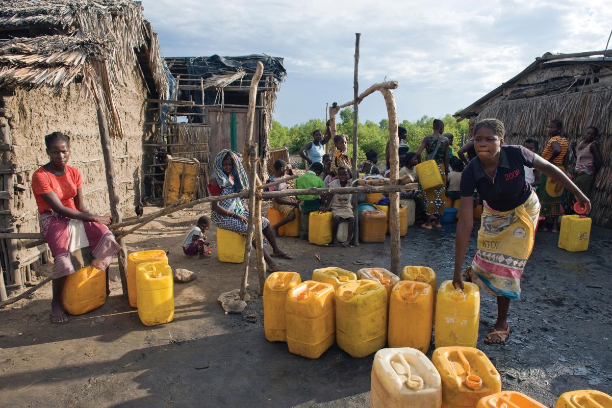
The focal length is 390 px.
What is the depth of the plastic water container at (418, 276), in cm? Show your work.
Edges: (402, 268), (436, 282)
True size ≈ 33.5 cm
Size in pixels = √((436 - 402)² + (282 - 268)²) = 37 px
Depth = focal length × true size / size in pixels = 390 × 33.5 / 37 = 353.1 cm
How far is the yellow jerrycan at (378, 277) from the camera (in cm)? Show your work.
Edges: (357, 271), (390, 293)
True size ≈ 36.2 cm
Size in pixels = √((390 - 357)² + (293 - 271)²) = 40 px
Depth = focal length × true size / size in pixels = 390 × 36.2 / 40 = 353.0 cm
